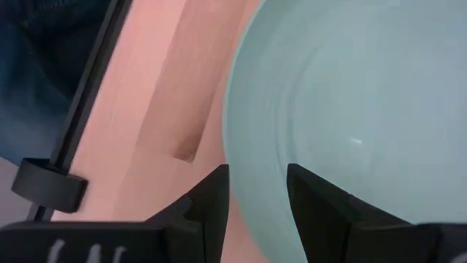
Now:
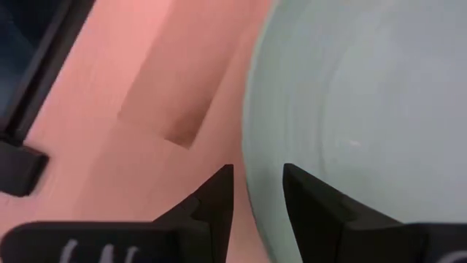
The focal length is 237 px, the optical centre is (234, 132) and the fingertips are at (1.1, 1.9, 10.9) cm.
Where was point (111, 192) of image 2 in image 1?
[136, 204]
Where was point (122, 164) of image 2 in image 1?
[143, 180]
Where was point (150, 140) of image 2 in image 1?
[162, 159]
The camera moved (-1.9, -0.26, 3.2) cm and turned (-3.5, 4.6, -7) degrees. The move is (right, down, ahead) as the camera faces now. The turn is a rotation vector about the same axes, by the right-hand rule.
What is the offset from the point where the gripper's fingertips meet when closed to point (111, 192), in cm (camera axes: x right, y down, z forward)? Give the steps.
In image 1: (136, 204)
Lens distortion: small
Corrected for the turn = (136, 204) rotated by (3.5, -4.6, 7) degrees = (107, 177)
Shift in y = 177 - 192 = -15 px
Pixels from centre = 177 - 132 = 45 px
Depth = (focal length * move down - pixels from centre * move ahead) / shift = (237 * (-0.26) - 45 * 3.2) / (-15) = (-61.62 - 144) / (-15) = -205.62 / (-15) = 13.7 cm
Right of the camera = (x - centre x) * depth / focal length = (111 - 234) * 13.7 / 237 = -7.1 cm
Down from the camera = (y - centre y) * depth / focal length = (192 - 132) * 13.7 / 237 = 3.5 cm
From the fingertips = (right, down, depth) - fingertips = (-7.1, 3.5, 13.7) - (1.1, 1.9, 10.9) = (-8.2, 1.6, 2.8) cm
Would closing now pinch that exact spot? no
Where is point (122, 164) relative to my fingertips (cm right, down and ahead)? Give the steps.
In image 1: (143, 180)
Lens distortion: small
Corrected for the turn = (143, 180) rotated by (3.5, -4.6, 7) degrees = (117, 154)
Shift in y = 154 - 164 = -10 px
Pixels from centre = 154 - 132 = 22 px
Depth = (focal length * move down - pixels from centre * move ahead) / shift = (237 * (-0.26) - 22 * 3.2) / (-10) = (-61.62 - 70.4) / (-10) = -132.02 / (-10) = 13.2 cm
Right of the camera = (x - centre x) * depth / focal length = (122 - 234) * 13.2 / 237 = -6.2 cm
Down from the camera = (y - centre y) * depth / focal length = (164 - 132) * 13.2 / 237 = 1.8 cm
From the fingertips = (right, down, depth) - fingertips = (-6.2, 1.8, 13.2) - (1.1, 1.9, 10.9) = (-7.3, -0.1, 2.3) cm
Would closing now pinch that exact spot? no
